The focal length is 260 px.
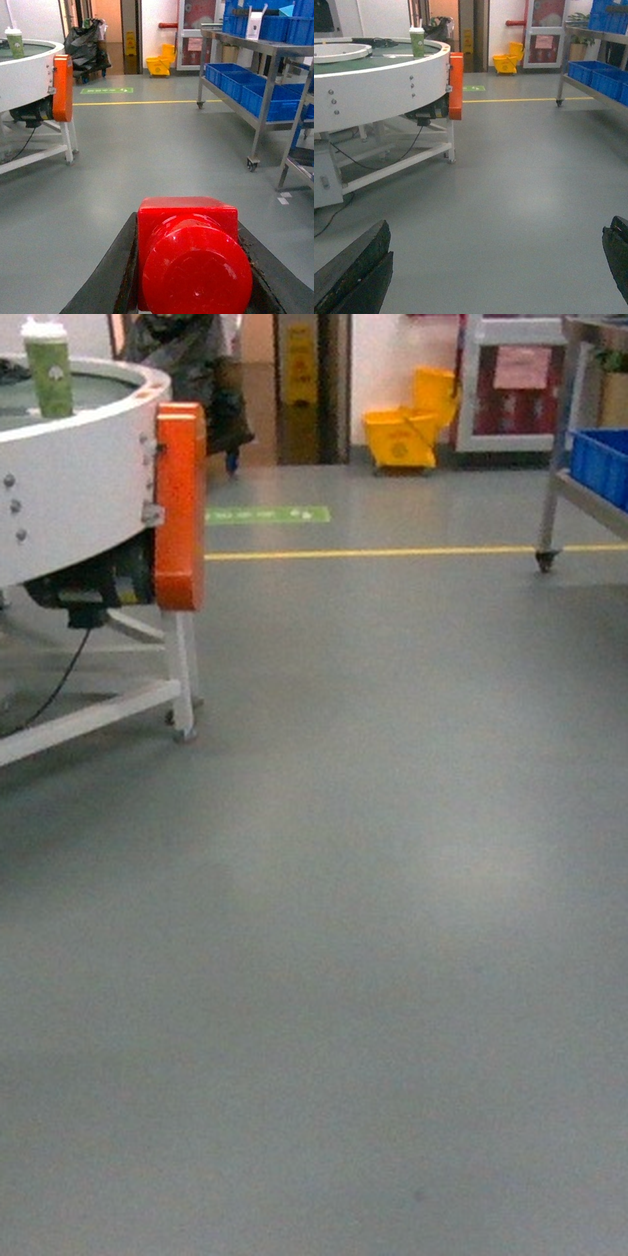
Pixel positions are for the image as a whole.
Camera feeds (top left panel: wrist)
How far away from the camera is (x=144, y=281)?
6.5 cm

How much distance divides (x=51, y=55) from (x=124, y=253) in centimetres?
188.6

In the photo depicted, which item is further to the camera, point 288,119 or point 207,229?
point 288,119

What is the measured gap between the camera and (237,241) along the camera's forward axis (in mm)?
78

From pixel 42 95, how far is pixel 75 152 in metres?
0.731

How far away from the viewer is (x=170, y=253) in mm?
64

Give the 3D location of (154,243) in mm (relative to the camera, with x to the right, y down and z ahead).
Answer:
(-1, 24, 71)

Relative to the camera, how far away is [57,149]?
1.994m

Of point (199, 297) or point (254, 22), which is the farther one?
point (254, 22)

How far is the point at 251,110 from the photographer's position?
2058 mm

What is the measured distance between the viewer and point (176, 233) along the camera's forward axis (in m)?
0.067

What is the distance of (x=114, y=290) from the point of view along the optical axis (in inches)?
2.45

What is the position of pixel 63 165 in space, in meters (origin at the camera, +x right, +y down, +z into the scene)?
(-0.744, 0.072, 2.095)

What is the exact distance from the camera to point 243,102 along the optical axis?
2187 millimetres

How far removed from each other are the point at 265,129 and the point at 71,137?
5.059 feet

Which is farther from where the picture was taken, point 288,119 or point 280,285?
point 288,119

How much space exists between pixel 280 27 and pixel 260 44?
1.191 feet
